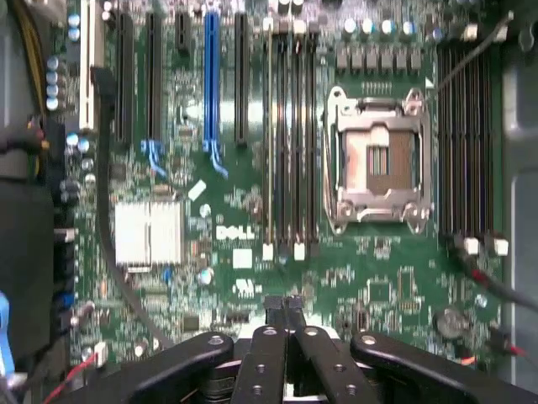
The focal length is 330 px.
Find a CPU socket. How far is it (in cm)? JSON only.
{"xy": [376, 155], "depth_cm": 23.3}
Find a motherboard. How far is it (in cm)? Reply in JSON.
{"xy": [292, 157], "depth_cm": 23.2}
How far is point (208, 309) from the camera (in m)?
0.23
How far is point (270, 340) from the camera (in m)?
0.10
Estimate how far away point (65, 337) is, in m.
0.22
